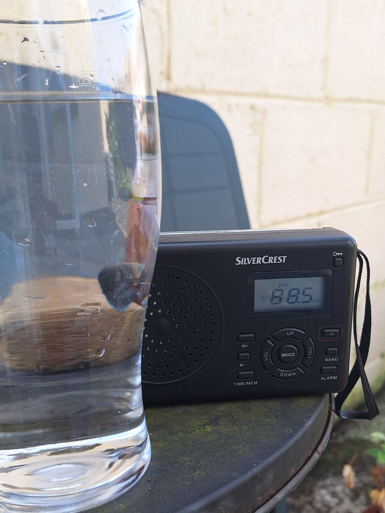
Given pixel [8, 384] and the lcd display screen, the farther one from the lens is the lcd display screen.
The camera sees the black lanyard loop at a depth of 0.373m.
A string stretched from the black radio near [248, 314] to the radio speaker grille near [179, 326] would measure 0.033m.
Measured from the camera, the closer of the black radio near [248, 314] and pixel [112, 322] is pixel [112, 322].
In camera coordinates, the radio speaker grille has a depth of 0.335m.
Pixel [236, 406] is more remote from the camera than pixel [32, 434] by 0.059m.
